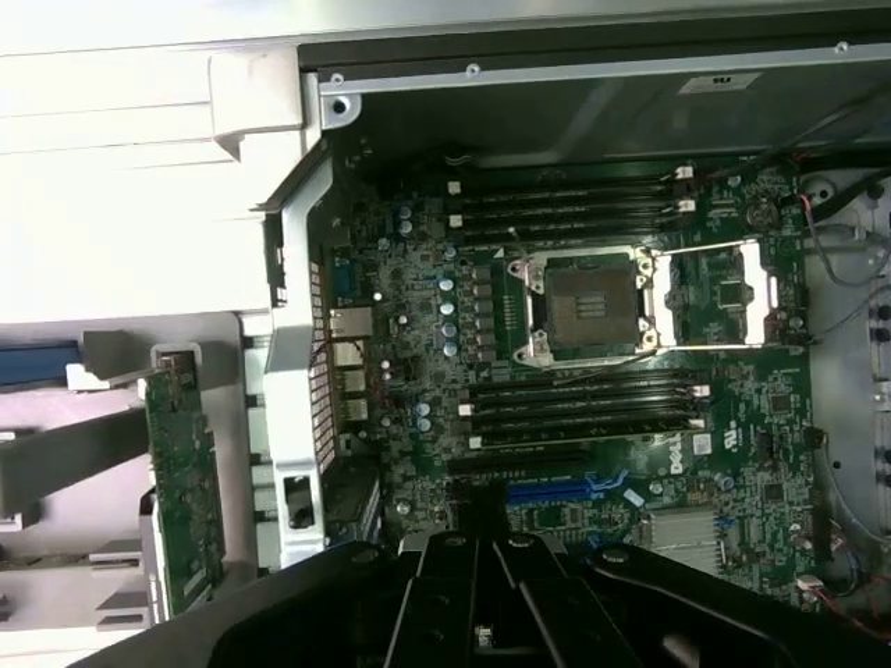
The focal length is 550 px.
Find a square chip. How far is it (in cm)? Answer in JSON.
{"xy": [592, 302], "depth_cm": 35.0}
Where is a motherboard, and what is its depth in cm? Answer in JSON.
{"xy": [567, 344], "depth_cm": 35.0}
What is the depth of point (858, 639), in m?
0.08
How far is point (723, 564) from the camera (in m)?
0.36
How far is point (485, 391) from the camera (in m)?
0.35
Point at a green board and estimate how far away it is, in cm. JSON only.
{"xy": [181, 439], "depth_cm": 31.0}
